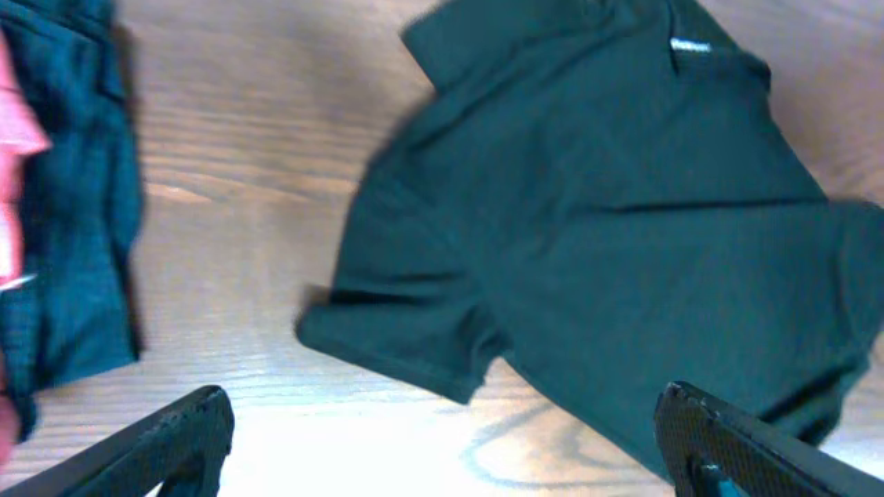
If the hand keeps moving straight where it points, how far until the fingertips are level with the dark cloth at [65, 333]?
Roughly 159 mm

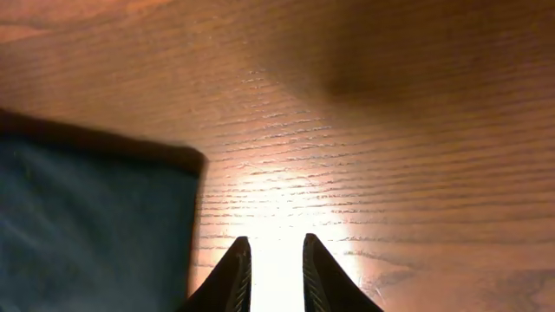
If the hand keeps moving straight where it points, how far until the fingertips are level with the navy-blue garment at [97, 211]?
Roughly 94 mm

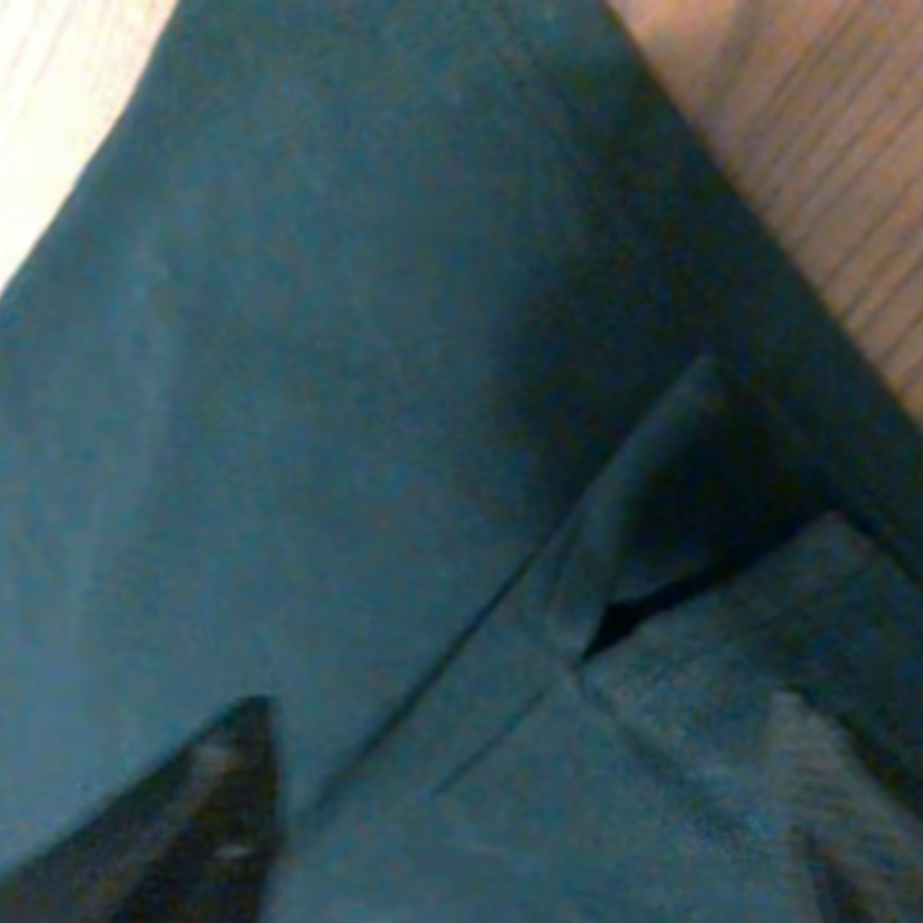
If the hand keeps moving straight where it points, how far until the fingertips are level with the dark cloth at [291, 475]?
Roughly 97 mm

